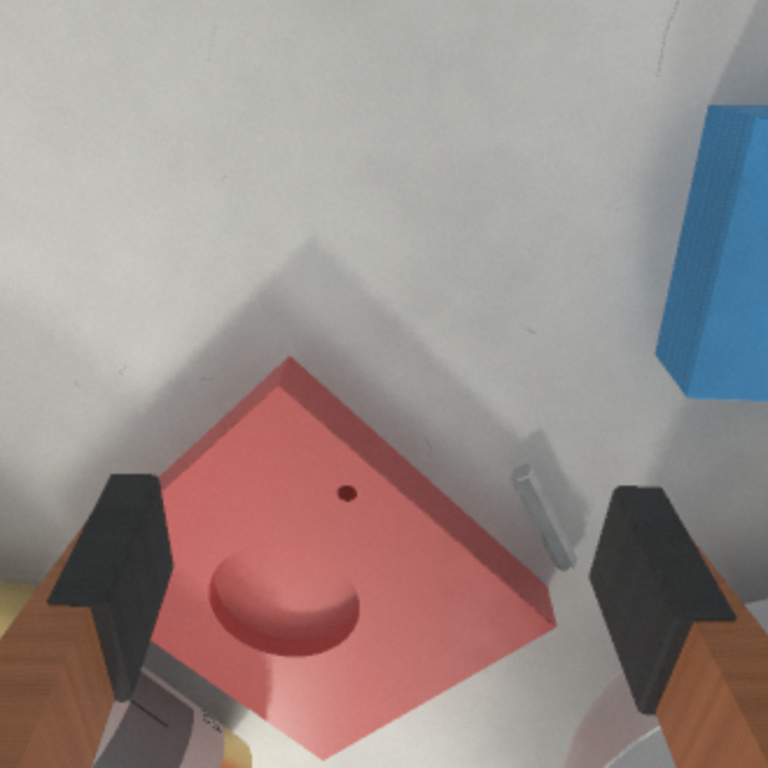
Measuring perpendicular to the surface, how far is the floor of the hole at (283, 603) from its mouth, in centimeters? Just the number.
0.7
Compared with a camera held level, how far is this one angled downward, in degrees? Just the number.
61
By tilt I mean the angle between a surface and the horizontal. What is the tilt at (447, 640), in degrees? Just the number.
0
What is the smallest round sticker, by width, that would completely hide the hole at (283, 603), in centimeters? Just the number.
5.1
